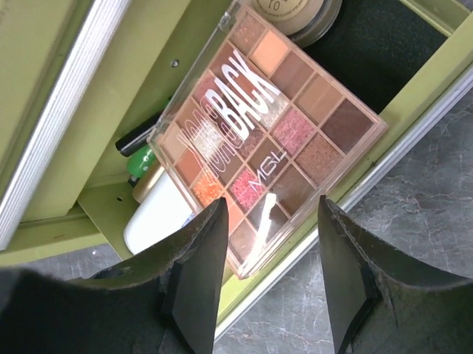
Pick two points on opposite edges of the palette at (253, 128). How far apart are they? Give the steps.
Physical span ≈ 9.8 cm
Endpoints: (189, 202), (313, 61)
Span in pixels = sqrt((313 - 189)^2 + (202 - 61)^2) = 188 px
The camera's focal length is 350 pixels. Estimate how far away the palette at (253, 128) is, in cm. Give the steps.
Depth = focal length * physical span / span in pixels = 350 * 9.8 / 188 = 18.2 cm
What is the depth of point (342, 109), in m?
0.156
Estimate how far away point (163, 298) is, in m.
0.062
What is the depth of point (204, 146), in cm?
19.1
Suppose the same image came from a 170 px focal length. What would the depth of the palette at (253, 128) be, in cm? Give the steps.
Depth = focal length * physical span / span in pixels = 170 * 9.8 / 188 = 8.9 cm
